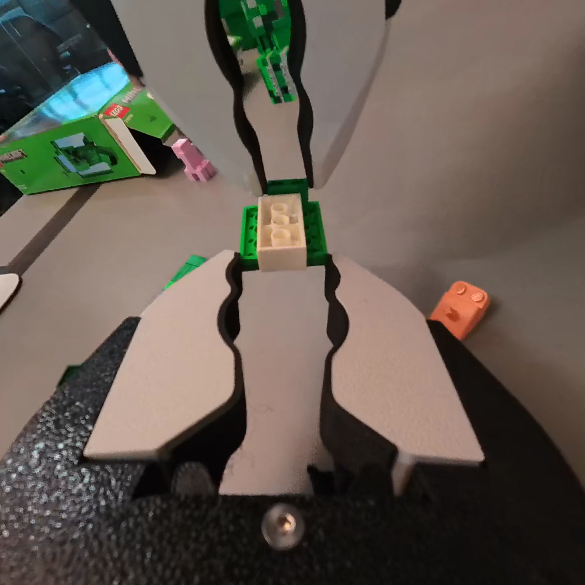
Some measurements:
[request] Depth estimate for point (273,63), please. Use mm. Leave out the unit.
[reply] 355
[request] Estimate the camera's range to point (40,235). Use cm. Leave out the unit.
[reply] 40.3
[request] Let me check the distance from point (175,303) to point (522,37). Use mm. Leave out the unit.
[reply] 372
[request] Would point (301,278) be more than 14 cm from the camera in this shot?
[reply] yes
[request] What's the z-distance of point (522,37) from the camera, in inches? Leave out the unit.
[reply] 11.7
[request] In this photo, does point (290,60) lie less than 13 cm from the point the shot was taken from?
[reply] yes
